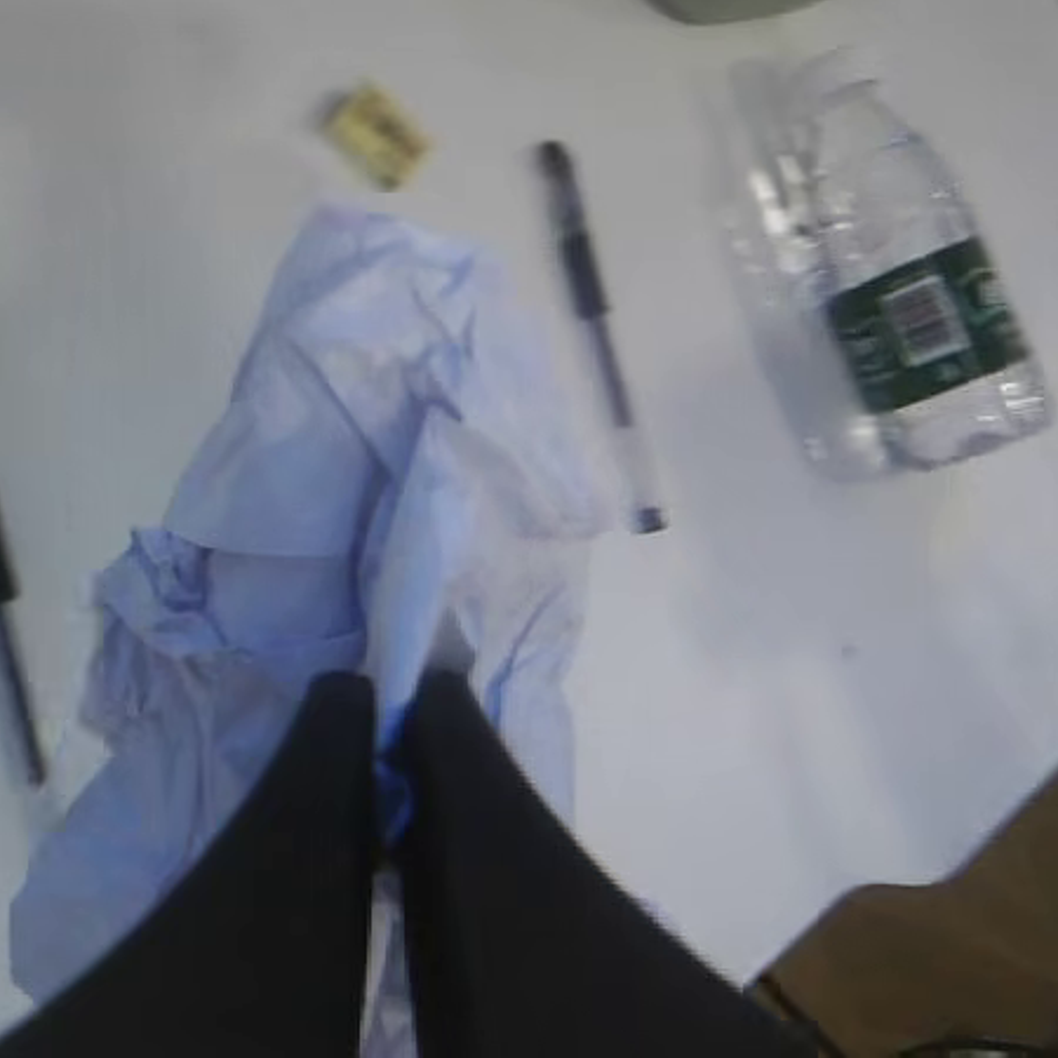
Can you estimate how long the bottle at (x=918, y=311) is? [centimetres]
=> 17.2 centimetres
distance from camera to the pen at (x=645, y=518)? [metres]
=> 0.422 metres
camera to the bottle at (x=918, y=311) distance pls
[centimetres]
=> 45.8 centimetres
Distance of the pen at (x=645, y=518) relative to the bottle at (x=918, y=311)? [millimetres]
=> 145 millimetres
